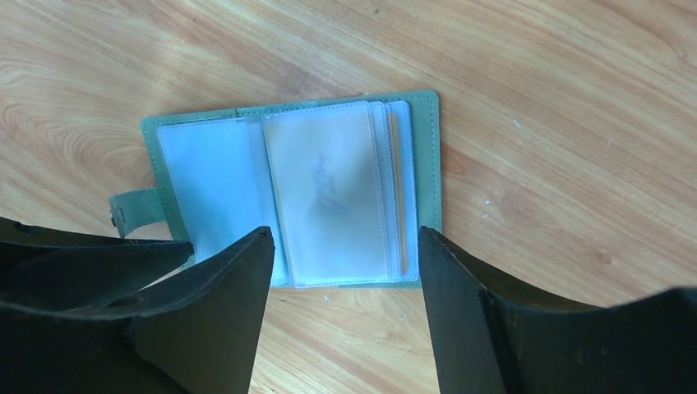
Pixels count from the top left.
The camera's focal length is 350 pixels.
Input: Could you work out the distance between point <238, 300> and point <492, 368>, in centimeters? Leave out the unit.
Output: 6.8
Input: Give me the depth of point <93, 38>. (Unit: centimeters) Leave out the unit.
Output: 19.2
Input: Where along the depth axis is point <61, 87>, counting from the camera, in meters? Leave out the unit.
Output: 0.204
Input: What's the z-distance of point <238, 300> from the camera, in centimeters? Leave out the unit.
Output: 10.2
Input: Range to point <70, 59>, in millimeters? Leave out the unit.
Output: 198
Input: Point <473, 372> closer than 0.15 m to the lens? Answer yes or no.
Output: yes
